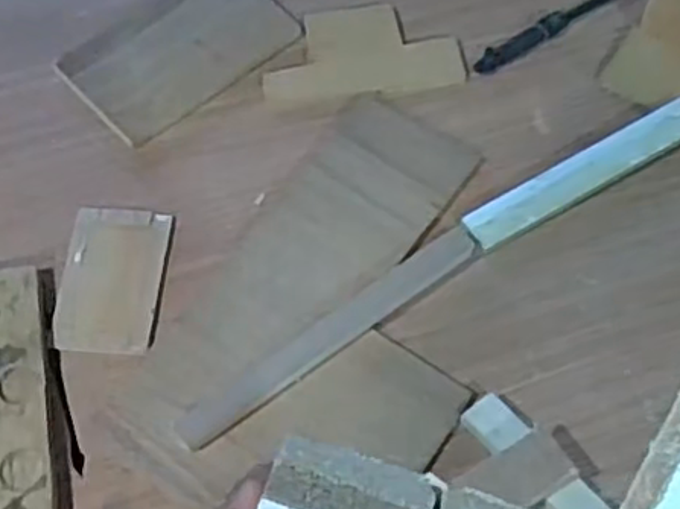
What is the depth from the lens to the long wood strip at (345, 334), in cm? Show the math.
Edge pixels: (182, 438), (472, 237)
Actual span across the line of sight ≈ 30.4 cm
Span in pixels = sqrt((472 - 182)^2 + (438 - 237)^2) = 353 px
Focal length ≈ 890 px
Depth = focal length * actual span / span in pixels = 890 * 30.4 / 353 = 76.6 cm
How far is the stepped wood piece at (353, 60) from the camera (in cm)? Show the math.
Edge pixels: (263, 74), (463, 53)
Actual span across the line of sight ≈ 20.1 cm
Span in pixels = sqrt((463 - 263)^2 + (74 - 53)^2) = 201 px
Depth = focal length * actual span / span in pixels = 890 * 20.1 / 201 = 89.0 cm
